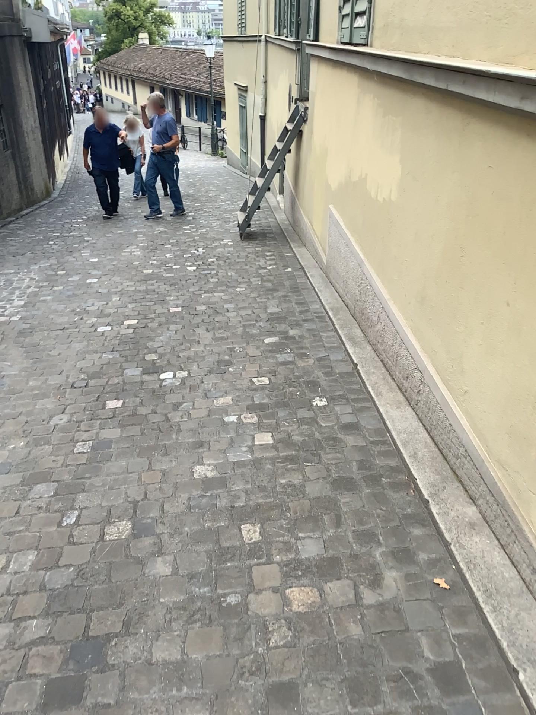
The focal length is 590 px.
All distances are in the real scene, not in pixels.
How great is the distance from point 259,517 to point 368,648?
0.65 m

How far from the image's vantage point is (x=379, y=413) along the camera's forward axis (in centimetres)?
276

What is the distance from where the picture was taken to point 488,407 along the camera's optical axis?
196 cm

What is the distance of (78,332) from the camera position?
4070 millimetres

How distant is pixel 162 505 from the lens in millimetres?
2205

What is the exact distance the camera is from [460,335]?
2158mm

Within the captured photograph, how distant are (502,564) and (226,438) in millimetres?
1274

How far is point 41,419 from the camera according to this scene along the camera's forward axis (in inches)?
114

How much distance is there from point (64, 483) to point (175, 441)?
50cm

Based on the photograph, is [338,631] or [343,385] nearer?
[338,631]

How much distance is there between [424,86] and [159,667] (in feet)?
7.53

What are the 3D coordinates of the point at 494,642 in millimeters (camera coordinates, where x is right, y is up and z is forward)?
(594, -765, 1551)

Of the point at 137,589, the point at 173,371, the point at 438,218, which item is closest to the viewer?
the point at 137,589

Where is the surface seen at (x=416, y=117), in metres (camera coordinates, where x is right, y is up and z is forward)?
(0.65, 1.02, 2.60)

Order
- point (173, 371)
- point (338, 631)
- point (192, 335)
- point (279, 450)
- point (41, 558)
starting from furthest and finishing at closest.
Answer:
1. point (192, 335)
2. point (173, 371)
3. point (279, 450)
4. point (41, 558)
5. point (338, 631)

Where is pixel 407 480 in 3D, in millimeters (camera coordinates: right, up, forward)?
(532, -494, 2244)

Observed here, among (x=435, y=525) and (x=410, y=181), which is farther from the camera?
(x=410, y=181)

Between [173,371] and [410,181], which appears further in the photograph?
[173,371]

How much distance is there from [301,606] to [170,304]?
10.4 ft

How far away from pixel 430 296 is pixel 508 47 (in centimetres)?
99

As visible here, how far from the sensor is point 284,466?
2.41 m

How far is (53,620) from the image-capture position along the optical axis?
1.71 m

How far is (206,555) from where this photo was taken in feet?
6.35
